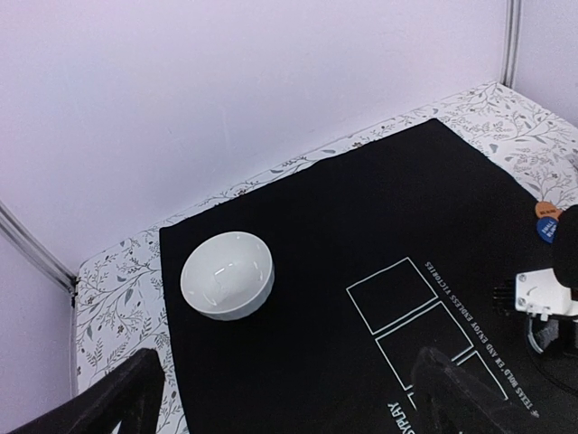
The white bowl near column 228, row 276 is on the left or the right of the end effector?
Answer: left
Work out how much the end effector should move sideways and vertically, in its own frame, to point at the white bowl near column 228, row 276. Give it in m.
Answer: left 0.078m and down 0.162m
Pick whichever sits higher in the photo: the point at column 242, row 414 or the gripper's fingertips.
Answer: the gripper's fingertips
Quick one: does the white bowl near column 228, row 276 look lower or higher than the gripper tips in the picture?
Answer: higher
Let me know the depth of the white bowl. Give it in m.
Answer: 0.402m
